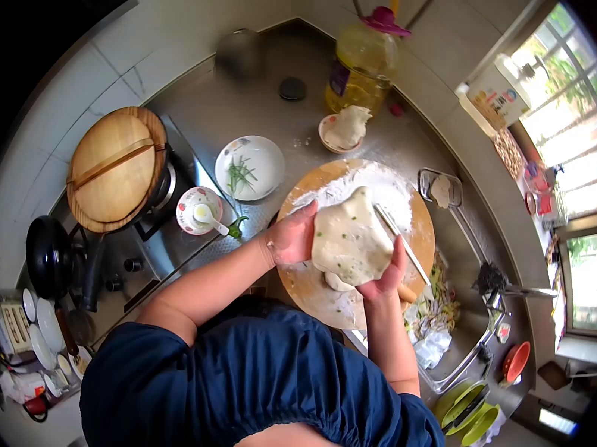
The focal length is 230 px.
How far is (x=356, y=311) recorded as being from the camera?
477 millimetres

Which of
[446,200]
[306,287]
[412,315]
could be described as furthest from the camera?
[412,315]

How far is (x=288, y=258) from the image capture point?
37.4cm

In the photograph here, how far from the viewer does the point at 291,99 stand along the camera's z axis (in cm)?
61.9

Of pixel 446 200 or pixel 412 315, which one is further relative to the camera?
pixel 412 315

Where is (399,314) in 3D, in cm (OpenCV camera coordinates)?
(17.6, 15.5, 34.8)

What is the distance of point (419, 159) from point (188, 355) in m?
0.709

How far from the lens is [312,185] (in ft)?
1.697

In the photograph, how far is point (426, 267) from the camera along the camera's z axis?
1.648ft

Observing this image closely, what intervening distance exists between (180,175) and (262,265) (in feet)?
1.265

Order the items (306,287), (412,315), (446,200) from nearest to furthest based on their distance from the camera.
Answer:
(306,287), (446,200), (412,315)

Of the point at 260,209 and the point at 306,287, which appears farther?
the point at 260,209

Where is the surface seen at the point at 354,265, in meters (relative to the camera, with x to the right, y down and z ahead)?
(0.089, 0.067, 0.354)

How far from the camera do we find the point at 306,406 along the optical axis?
171mm

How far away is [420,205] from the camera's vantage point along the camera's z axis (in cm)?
52.4

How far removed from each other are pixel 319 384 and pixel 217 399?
115 millimetres

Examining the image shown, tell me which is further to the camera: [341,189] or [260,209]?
[260,209]

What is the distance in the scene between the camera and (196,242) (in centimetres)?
55.2

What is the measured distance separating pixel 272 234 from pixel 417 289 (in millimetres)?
389

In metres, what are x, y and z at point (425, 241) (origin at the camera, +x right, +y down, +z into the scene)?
(0.318, 0.043, 0.511)

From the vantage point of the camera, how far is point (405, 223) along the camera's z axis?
514mm

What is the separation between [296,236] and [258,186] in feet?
0.799

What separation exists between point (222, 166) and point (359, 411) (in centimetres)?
56.6
